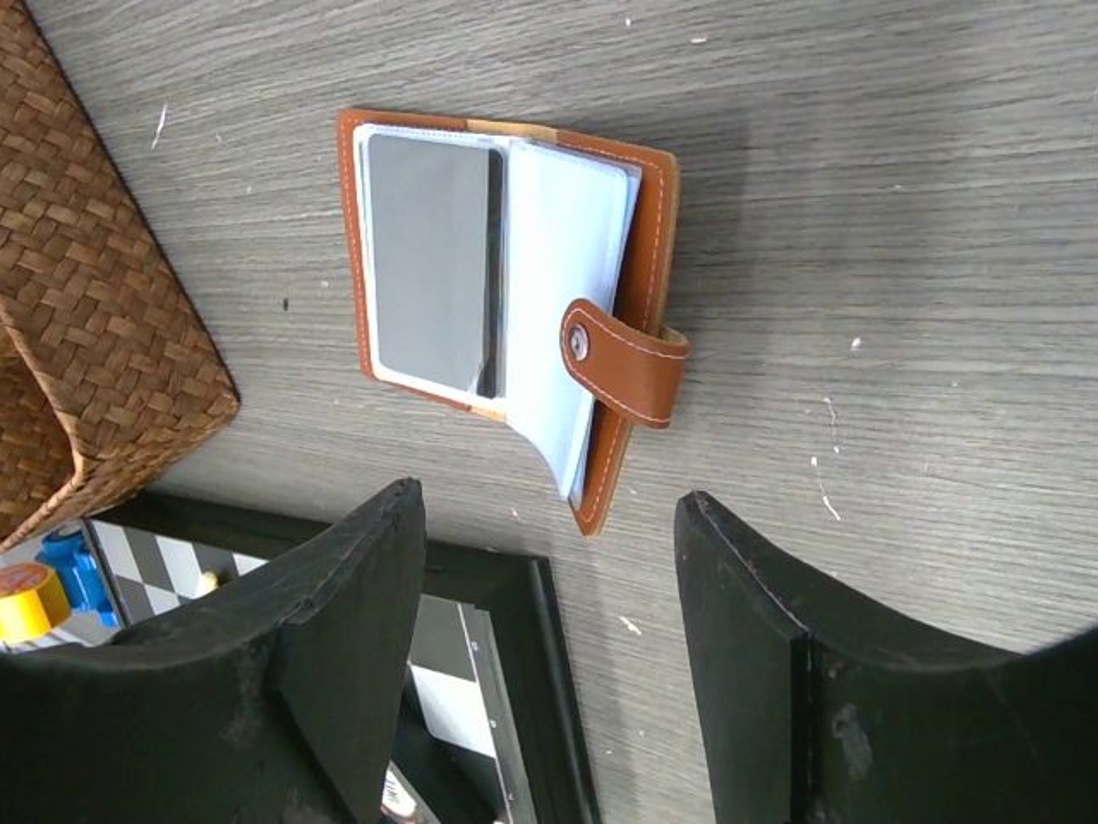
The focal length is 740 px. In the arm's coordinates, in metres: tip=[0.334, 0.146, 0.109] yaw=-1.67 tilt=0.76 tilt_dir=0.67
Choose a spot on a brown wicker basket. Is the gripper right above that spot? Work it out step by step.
Brown wicker basket: at (16, 308)
Going straight down, the gripper lands at: (727, 377)
Error right in the picture ≈ -0.284 m
Error up in the picture ≈ 0.001 m
Picture right, in the arm's axes = (cos(yaw), sin(yaw)) = (cos(-1.67), sin(-1.67)) = (-0.099, -0.995)
Picture up, in the arm's axes = (-sin(yaw), cos(yaw)) = (0.995, -0.099)
Move = error right · picture right + error up · picture up = -0.284 · (-0.099, -0.995) + 0.001 · (0.995, -0.099) = (0.029, 0.282) m
New position = tip + move = (0.334, 0.146) + (0.029, 0.282) = (0.363, 0.428) m
Distance to move = √(0.029² + 0.282²) = 0.283 m
Lined up (within 0.02 m)? 0.283 ≥ 0.02, so no
